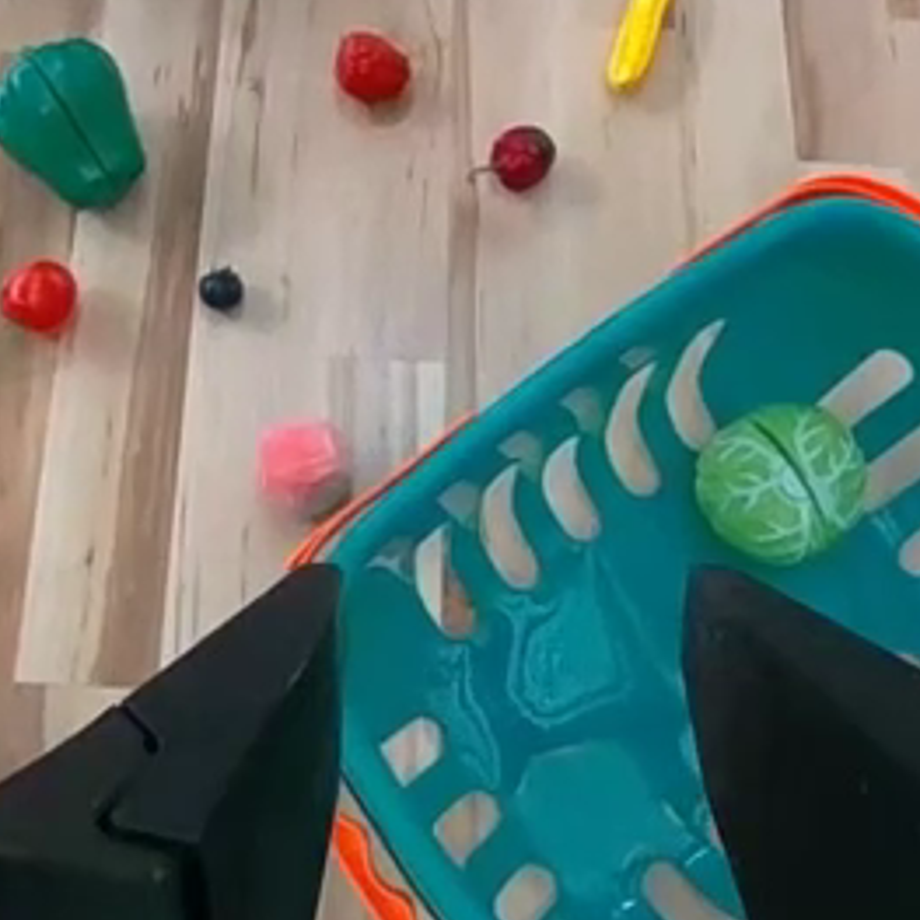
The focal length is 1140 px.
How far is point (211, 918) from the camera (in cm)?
6.3
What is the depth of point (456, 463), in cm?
28.0
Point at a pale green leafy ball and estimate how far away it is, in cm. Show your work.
Position in the image: (785, 466)
Endpoints: (708, 522), (855, 448)
Size in the image = √((855 − 708)² + (522 − 448)²) = 165 px
True size ≈ 5.1 cm
Depth = focal length × true size ÷ size in the image = 1140 × 5.1 ÷ 165 = 35.2 cm
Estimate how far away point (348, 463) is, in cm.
38.1
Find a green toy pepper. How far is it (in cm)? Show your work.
Position in the image: (61, 124)
Endpoints: (15, 61), (134, 179)
Size in the image = √((134 − 15)² + (179 − 61)²) = 168 px
True size ≈ 5.3 cm
Depth = focal length × true size ÷ size in the image = 1140 × 5.3 ÷ 168 = 36.0 cm
